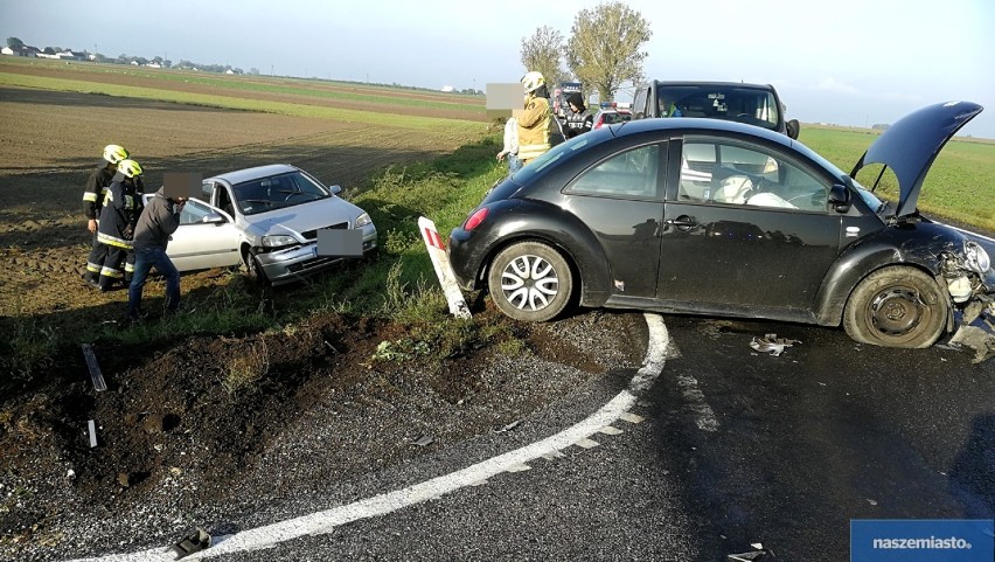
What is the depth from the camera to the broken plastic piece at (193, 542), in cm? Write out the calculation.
Opposite edges: (172, 551), (210, 534)
Actual span across the line of sight ≈ 18.3 cm
Apparent span = √((210 − 172)² + (551 − 534)²) = 42 px
Focal length ≈ 700 px
Distance = focal length × actual span / apparent span = 700 × 18.3 / 42 = 305.0 cm
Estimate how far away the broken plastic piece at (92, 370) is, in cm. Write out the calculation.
Opposite edges: (85, 343), (101, 392)
Actual span across the line of sight ≈ 33.2 cm
Apparent span = √((101 − 85)² + (392 − 343)²) = 52 px
Distance = focal length × actual span / apparent span = 700 × 33.2 / 52 = 446.9 cm
